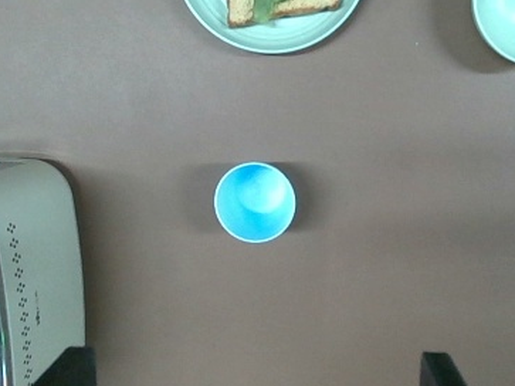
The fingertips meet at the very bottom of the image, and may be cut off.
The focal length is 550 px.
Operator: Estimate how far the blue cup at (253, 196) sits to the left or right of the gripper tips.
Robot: 3.4 cm left
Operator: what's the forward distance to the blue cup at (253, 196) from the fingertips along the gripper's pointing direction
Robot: Approx. 43.4 cm
